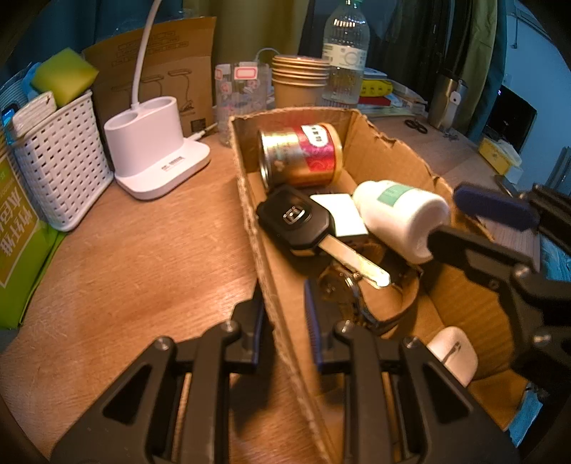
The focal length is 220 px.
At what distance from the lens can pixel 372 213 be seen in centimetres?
13.2

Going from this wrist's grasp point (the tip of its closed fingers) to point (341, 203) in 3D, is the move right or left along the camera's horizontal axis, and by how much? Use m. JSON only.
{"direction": "right", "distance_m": 0.043}

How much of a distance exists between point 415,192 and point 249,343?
0.374ft

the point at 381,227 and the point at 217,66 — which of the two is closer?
the point at 381,227

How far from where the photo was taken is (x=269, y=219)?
0.482ft

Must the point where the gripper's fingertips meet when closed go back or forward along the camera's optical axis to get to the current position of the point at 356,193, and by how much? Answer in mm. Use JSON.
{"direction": "forward", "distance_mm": 23}

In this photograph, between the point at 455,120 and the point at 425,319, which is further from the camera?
the point at 455,120

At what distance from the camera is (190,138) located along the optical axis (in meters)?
0.25

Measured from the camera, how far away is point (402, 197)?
11.1 centimetres

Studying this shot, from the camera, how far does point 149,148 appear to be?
0.613ft

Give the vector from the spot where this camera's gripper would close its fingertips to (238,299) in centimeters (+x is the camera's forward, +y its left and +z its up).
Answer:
(0.1, 2.7, -0.8)

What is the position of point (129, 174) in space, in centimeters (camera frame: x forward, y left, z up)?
(18.6, 16.3, 6.0)

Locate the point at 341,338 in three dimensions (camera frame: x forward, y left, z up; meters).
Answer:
(0.072, -0.022, -0.040)

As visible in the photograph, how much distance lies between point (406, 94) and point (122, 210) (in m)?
0.65

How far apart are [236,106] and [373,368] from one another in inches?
9.97

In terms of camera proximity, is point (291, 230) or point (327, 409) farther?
point (291, 230)

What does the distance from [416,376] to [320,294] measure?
0.198ft

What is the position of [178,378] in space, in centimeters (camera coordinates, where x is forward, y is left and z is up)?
(6.0, 3.8, -5.4)

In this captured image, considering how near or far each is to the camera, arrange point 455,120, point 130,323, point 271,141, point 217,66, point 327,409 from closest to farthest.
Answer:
point 327,409 < point 130,323 < point 271,141 < point 217,66 < point 455,120

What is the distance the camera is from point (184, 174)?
200 mm

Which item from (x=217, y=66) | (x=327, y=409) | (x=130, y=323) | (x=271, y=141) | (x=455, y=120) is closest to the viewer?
(x=327, y=409)

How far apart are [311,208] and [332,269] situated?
1.74 inches

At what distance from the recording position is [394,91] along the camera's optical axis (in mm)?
466

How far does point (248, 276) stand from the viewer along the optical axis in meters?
0.14

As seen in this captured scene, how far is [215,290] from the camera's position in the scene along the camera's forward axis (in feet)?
0.44

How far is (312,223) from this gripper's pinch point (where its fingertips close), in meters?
0.04

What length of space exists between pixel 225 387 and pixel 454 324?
0.502 ft
